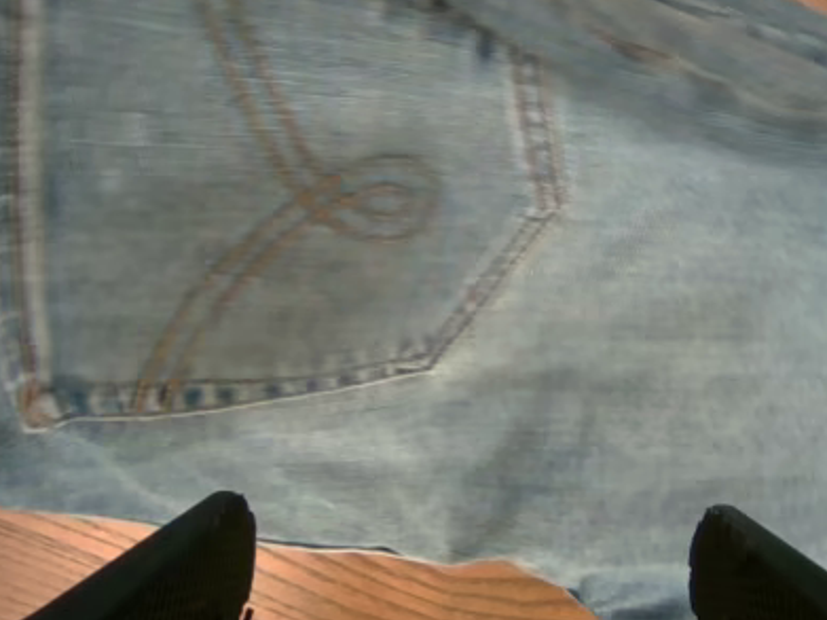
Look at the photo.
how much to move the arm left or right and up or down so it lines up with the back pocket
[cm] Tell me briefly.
6.2 cm to the left and 0.9 cm up, roughly.

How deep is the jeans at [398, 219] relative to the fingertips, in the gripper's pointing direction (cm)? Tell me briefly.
13.3 cm in the pointing direction.

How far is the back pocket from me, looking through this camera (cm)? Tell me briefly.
20.7 cm from the camera.

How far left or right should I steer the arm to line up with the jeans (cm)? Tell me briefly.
Looks like 2.4 cm to the left.

